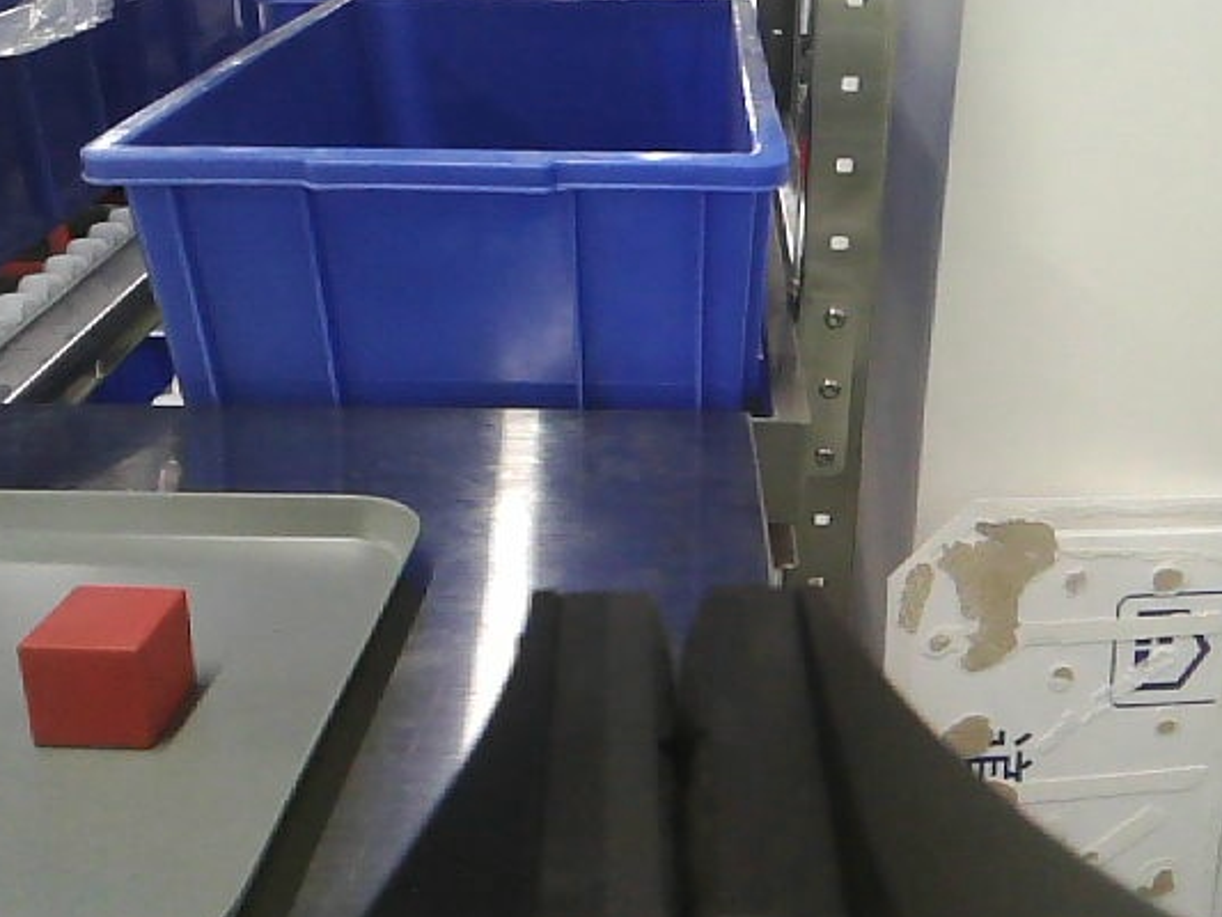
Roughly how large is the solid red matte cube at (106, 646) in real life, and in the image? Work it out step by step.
Actual size ≈ 4.6 cm
Edge pixels: (106, 588), (106, 746)
Size in the image = 746 - 588 = 158 px
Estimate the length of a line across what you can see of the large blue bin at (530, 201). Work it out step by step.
Actual size ≈ 31.8 cm
Edge pixels: (131, 196), (768, 204)
Size in the image = √((768 - 131)² + (204 - 196)²) = 637 px
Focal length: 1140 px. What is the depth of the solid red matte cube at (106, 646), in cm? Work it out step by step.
Distance from the camera = focal length · actual size / size in the image = 1140 · 4.6 / 158 = 33.2 cm
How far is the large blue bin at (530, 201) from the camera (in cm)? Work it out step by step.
Distance from the camera = focal length · actual size / size in the image = 1140 · 31.8 / 637 = 56.9 cm
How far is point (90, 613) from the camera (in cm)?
34.4
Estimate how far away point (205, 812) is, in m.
0.318
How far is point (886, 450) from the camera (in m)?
0.917
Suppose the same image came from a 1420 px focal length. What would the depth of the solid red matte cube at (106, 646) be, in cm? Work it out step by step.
Distance from the camera = focal length · actual size / size in the image = 1420 · 4.6 / 158 = 41.3 cm
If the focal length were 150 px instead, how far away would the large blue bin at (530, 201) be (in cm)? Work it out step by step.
Distance from the camera = focal length · actual size / size in the image = 150 · 31.8 / 637 = 7.5 cm
